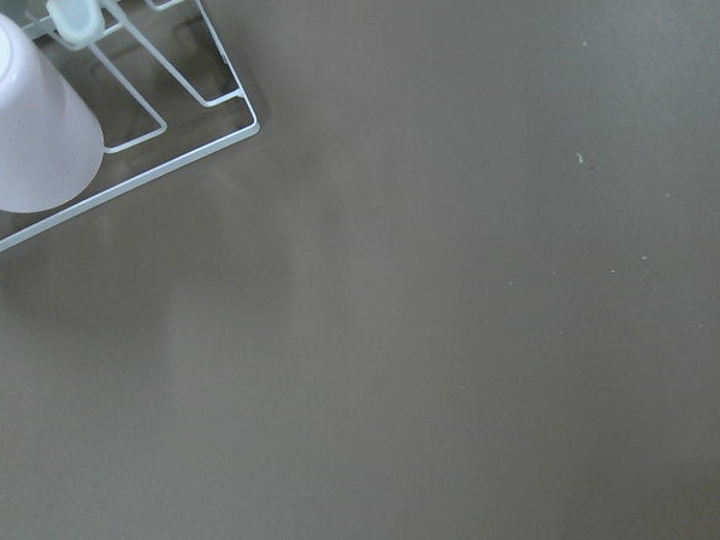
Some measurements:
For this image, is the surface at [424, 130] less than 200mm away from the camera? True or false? false
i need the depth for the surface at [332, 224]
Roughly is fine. 392mm
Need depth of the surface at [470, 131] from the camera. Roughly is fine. 401mm
